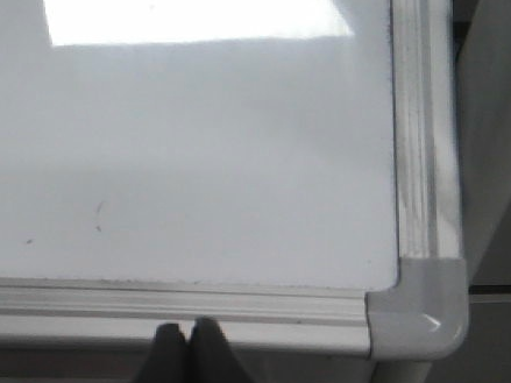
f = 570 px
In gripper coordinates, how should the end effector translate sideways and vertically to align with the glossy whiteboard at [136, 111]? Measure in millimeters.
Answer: left by 17 millimeters, then up by 34 millimeters
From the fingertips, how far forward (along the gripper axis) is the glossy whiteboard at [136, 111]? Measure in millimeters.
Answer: about 94 millimeters
